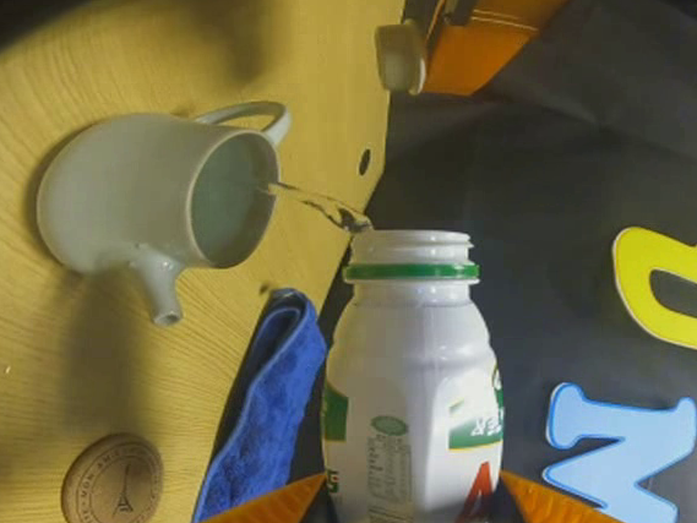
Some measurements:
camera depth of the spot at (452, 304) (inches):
4
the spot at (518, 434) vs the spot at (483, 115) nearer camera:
spot at (518, 434)
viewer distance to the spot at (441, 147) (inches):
26
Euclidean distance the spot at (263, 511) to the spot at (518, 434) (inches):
20
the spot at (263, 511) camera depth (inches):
4
